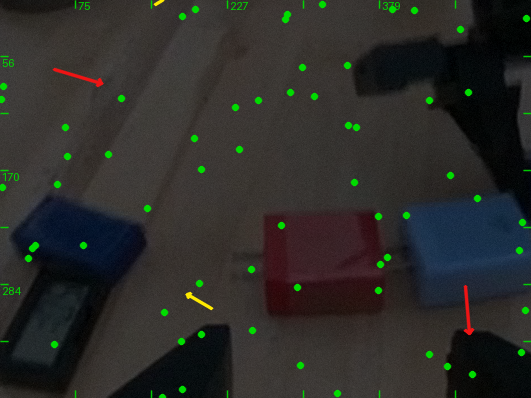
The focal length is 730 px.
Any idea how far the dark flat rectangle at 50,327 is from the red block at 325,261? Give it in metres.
0.129 m
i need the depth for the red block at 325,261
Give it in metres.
0.333 m
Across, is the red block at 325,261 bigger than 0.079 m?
no
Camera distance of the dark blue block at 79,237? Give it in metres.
0.369 m
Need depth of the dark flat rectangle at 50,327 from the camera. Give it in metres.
0.335 m
